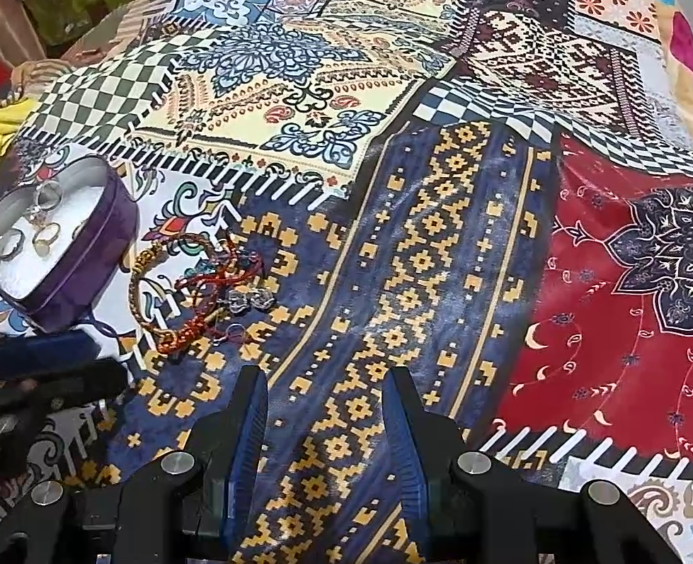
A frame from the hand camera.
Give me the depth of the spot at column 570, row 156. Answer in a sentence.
Seen from the camera, the spot at column 570, row 156 lies at a depth of 0.201 m.

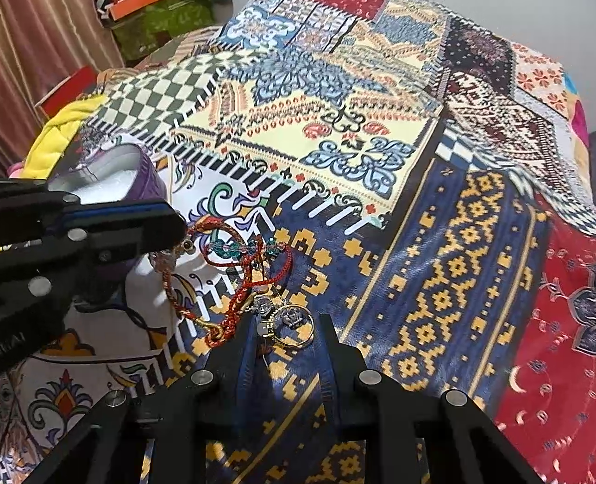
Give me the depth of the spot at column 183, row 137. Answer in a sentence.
Seen from the camera, the spot at column 183, row 137 lies at a depth of 0.191 m.

